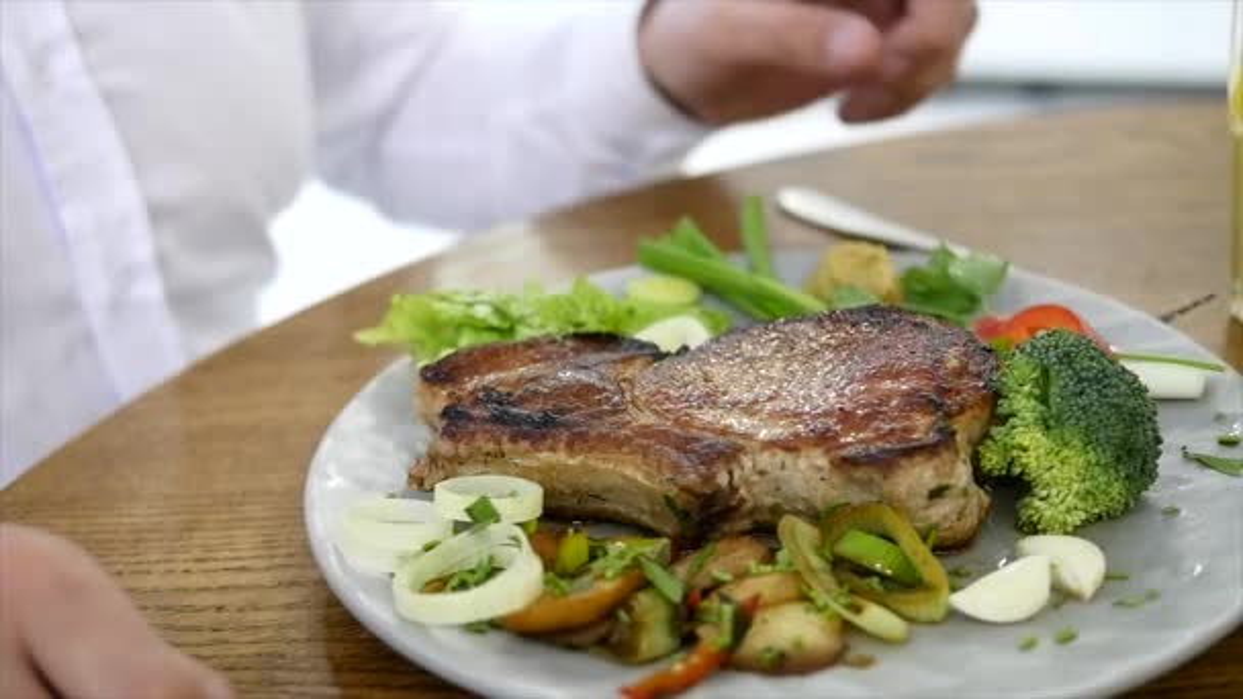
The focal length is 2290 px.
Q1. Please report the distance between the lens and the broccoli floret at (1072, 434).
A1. 64.9 cm.

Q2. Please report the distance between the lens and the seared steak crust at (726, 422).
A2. 65.3 cm.

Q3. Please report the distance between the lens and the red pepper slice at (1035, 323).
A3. 75.8 cm.

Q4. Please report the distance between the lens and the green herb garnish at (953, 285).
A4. 80.4 cm.

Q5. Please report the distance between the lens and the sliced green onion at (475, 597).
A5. 58.9 cm.

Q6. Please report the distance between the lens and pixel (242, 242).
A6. 98.7 cm.

